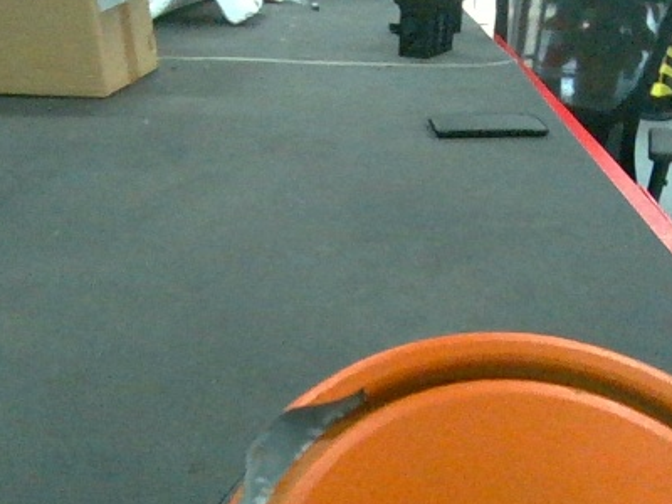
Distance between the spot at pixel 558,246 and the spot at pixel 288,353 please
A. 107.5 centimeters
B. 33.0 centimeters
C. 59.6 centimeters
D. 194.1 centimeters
B. 33.0 centimeters
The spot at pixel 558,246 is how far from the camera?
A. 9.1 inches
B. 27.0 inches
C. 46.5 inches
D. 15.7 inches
B. 27.0 inches
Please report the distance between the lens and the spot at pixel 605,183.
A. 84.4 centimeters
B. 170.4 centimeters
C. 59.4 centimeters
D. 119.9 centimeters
A. 84.4 centimeters
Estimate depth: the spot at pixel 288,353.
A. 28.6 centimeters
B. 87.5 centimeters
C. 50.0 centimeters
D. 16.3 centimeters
C. 50.0 centimeters
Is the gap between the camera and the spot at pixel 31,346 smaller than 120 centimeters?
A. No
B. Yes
B. Yes
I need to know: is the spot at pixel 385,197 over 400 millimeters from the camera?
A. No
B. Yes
B. Yes
